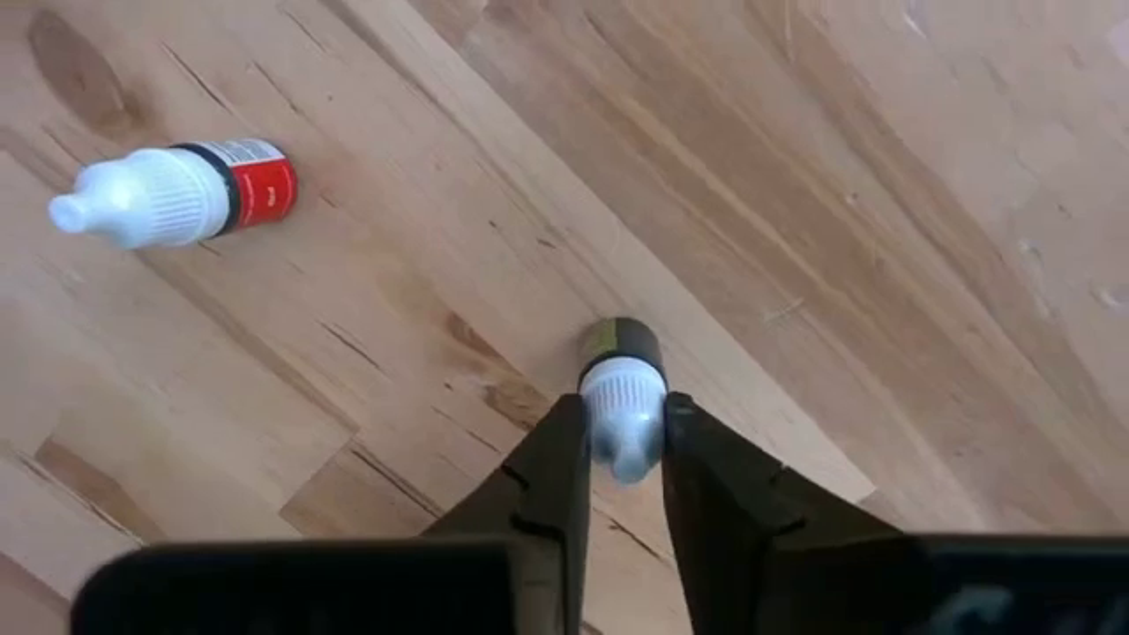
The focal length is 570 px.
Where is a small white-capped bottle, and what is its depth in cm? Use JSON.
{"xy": [186, 193], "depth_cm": 10.1}
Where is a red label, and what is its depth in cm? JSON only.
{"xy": [265, 179], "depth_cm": 11.9}
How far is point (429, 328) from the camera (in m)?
0.140
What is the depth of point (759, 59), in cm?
11.1
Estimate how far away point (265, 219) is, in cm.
12.3
